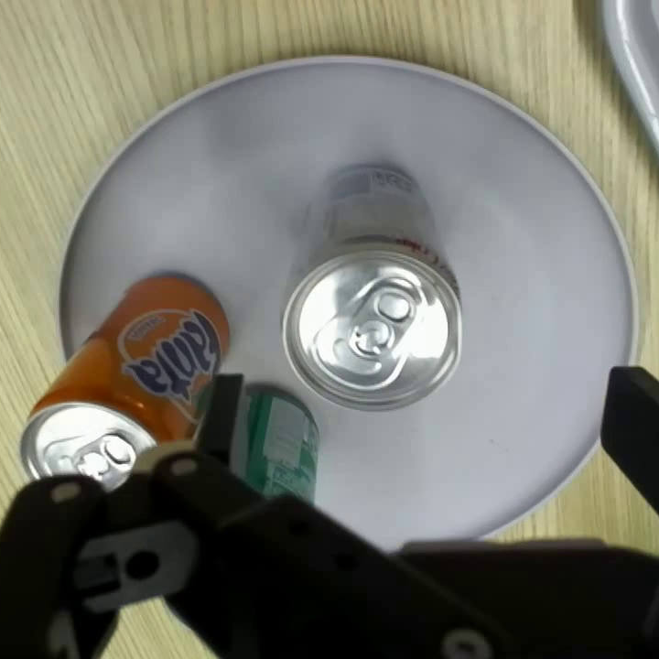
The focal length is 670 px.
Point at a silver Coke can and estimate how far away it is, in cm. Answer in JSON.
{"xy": [372, 307], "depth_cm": 19.6}
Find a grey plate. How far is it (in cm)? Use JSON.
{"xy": [437, 468], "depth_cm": 35.0}
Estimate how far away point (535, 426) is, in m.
0.331
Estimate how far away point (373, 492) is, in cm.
36.1
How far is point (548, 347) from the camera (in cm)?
31.2
